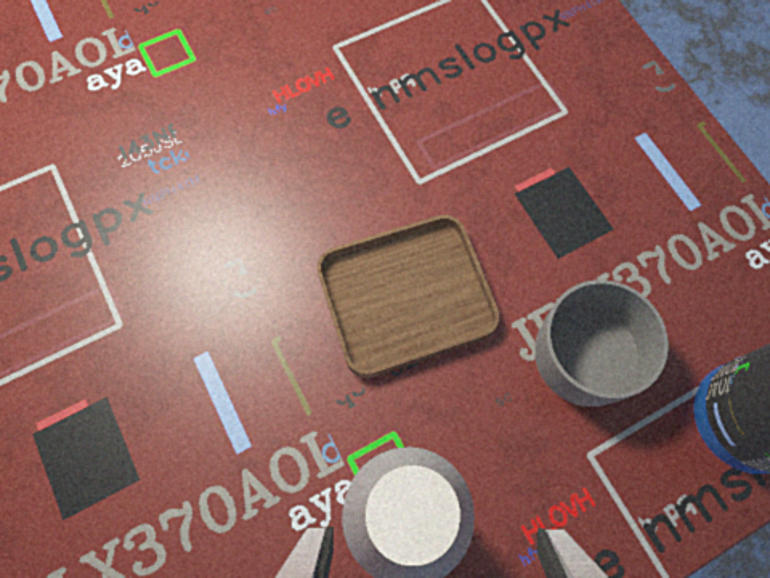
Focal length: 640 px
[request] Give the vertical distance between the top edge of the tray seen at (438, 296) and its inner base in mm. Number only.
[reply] 9
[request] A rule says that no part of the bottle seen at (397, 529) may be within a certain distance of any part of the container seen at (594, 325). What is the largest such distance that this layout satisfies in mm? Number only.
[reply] 82
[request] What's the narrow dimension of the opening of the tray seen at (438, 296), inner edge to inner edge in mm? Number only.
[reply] 75
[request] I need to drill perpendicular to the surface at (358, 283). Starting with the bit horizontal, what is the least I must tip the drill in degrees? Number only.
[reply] 90
